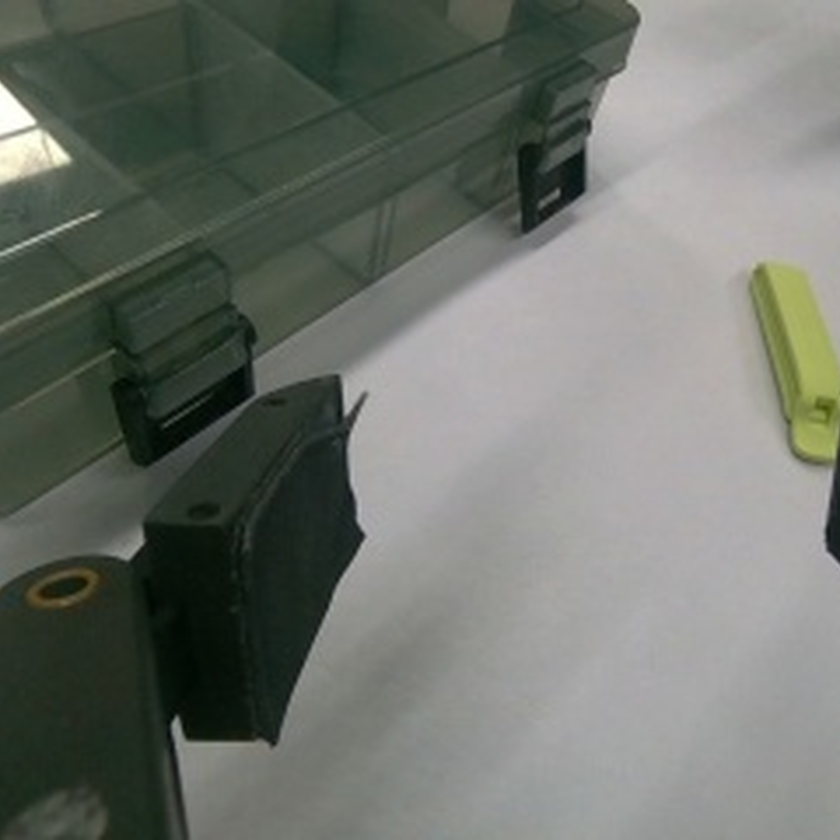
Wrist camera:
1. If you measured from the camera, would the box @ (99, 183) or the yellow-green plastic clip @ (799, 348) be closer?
the box
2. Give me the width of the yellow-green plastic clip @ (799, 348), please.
1.7 centimetres
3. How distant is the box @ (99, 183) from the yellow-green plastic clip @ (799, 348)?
16.6 centimetres
